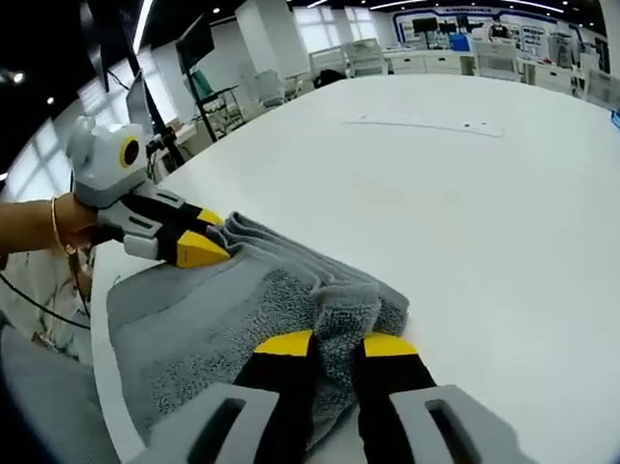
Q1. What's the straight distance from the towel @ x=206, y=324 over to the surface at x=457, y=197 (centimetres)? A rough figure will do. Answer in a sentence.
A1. From the towel @ x=206, y=324 to the surface at x=457, y=197 it is 23 cm.

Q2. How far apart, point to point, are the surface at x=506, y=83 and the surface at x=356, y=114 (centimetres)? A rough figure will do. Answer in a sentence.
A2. The real-world distance between the surface at x=506, y=83 and the surface at x=356, y=114 is approximately 60 cm.

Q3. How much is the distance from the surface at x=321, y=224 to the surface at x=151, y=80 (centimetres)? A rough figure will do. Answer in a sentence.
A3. Going straight from the surface at x=321, y=224 to the surface at x=151, y=80 covers 500 cm.

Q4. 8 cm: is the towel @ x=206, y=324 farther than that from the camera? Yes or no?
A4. Yes.

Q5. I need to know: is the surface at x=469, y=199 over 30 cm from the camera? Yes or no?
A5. No.

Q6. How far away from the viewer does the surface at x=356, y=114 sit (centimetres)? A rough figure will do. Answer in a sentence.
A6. The depth of the surface at x=356, y=114 is 44 cm.

